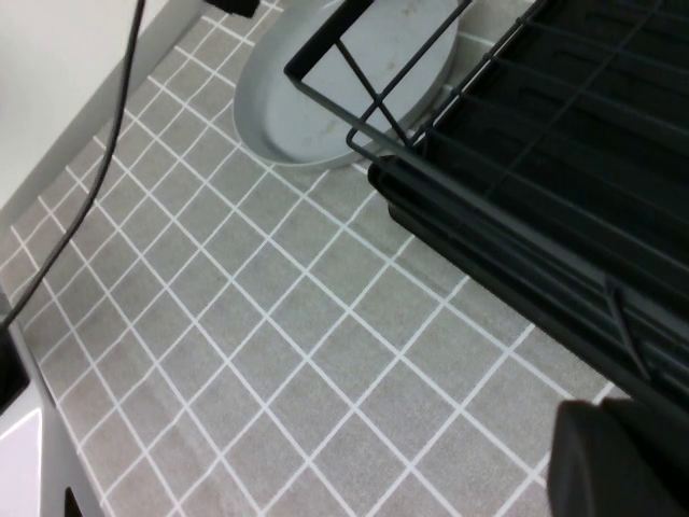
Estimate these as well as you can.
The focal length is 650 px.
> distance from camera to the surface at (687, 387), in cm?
approx. 27.6cm
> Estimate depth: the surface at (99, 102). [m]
approx. 0.646m
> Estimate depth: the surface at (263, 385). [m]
approx. 0.408m
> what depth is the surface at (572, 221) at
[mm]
approx. 350mm
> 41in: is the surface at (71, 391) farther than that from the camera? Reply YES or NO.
NO
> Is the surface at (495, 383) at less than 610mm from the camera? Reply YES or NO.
YES
